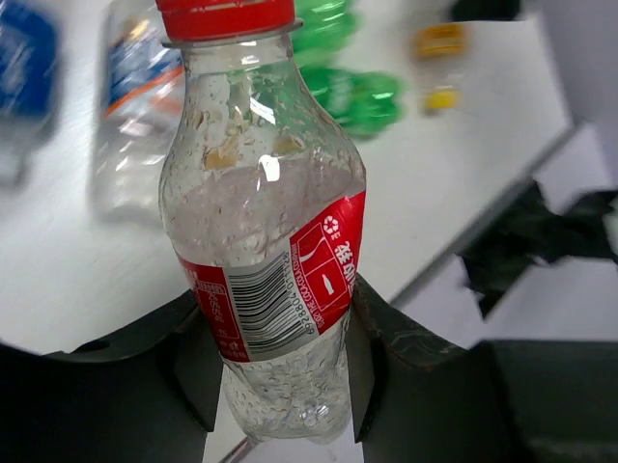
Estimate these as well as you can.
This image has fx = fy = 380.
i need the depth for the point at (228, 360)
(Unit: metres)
0.113m

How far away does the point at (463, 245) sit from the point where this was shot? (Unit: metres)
0.510m

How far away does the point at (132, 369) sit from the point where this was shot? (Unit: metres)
0.061m

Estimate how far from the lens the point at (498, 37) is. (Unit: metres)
0.541m

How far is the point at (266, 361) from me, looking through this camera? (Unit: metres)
0.107m

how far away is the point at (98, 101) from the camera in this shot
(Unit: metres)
0.310m

